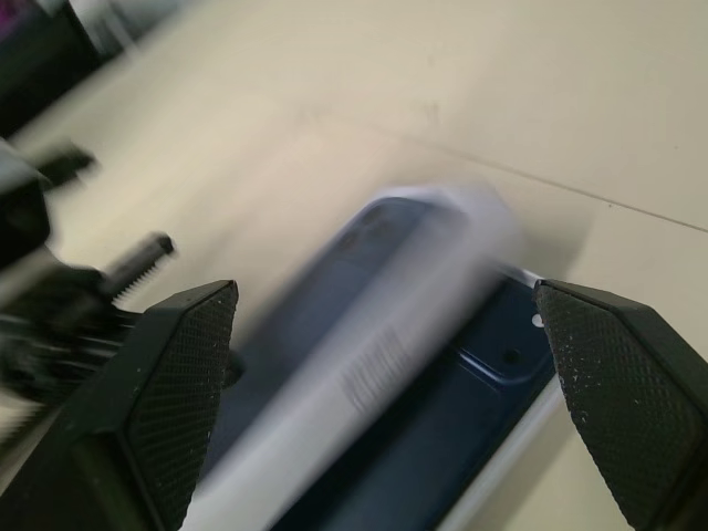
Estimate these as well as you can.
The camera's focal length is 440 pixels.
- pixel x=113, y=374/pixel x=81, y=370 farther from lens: pixel x=81, y=370
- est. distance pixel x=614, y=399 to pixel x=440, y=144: 258 millimeters
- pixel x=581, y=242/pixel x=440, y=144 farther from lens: pixel x=440, y=144
